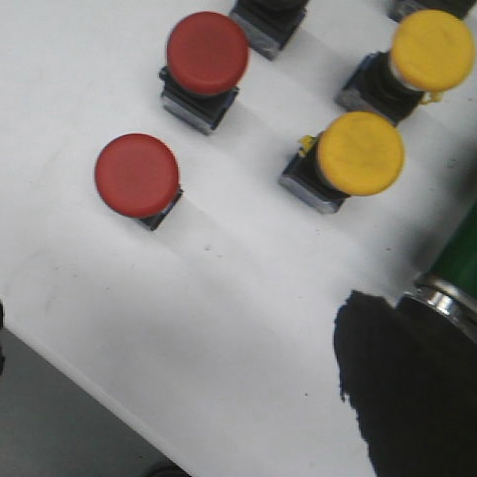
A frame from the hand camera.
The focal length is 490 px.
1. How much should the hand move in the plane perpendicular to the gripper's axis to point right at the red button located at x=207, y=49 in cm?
Right: 1.7 centimeters and up: 6.6 centimeters.
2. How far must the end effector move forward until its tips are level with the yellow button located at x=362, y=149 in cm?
11.9 centimeters.
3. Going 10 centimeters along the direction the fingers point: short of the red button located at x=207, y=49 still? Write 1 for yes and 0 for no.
1
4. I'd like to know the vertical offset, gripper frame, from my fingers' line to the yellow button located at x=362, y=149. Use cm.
Up: 2.3 centimeters.
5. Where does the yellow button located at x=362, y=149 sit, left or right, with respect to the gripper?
Right.
